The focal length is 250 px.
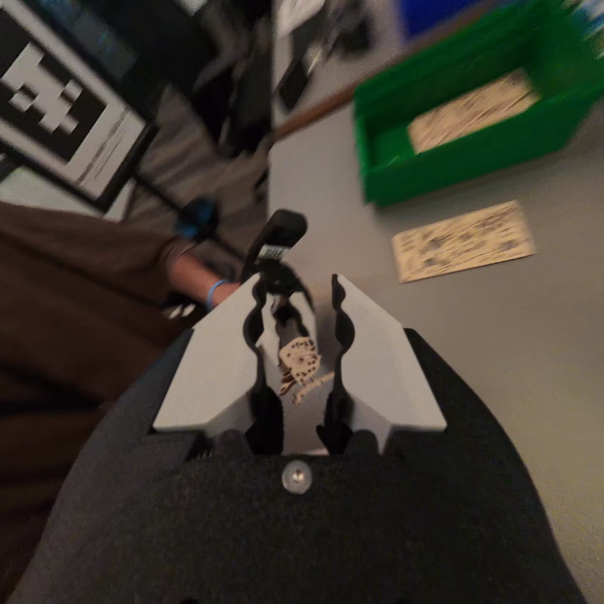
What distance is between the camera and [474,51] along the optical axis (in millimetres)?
414

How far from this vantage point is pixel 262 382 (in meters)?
0.074

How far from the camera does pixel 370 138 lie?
539 mm

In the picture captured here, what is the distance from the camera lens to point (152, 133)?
1.913ft

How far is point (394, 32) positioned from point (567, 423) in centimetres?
82.5

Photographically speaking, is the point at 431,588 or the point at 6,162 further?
the point at 6,162

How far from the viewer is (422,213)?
43.3 cm

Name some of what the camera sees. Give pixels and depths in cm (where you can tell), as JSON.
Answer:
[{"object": "model", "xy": [298, 359], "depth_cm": 26.9}, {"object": "green bin", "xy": [457, 131]}, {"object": "loose wooden sheet", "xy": [461, 241], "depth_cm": 38.7}]

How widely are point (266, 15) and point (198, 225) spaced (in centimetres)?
134.4

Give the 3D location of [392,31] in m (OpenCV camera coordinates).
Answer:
(0.212, -0.633, 0.593)

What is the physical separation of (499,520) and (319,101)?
79.2cm

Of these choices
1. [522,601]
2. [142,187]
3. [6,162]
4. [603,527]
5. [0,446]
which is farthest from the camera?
[6,162]

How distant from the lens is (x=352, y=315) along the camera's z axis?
10.0cm

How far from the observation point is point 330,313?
1.463ft

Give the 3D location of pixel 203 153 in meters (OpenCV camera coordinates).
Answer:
(-0.869, -1.306, 2.226)

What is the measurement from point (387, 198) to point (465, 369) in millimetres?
302

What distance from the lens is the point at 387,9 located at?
0.632m

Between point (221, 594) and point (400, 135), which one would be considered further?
point (400, 135)
